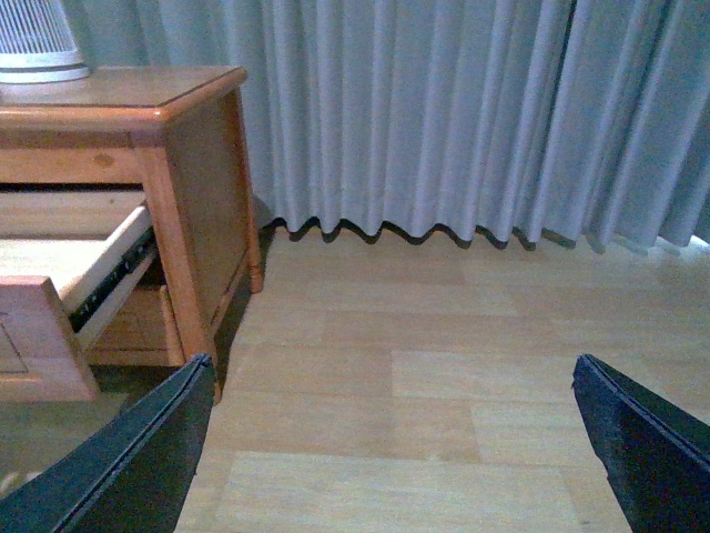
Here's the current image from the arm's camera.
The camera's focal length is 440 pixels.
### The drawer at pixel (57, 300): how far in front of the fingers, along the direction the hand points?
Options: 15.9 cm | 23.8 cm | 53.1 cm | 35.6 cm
23.8 cm

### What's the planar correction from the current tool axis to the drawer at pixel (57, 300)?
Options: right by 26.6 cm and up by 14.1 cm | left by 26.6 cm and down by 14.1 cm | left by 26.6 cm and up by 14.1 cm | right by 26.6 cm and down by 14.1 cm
left by 26.6 cm and down by 14.1 cm

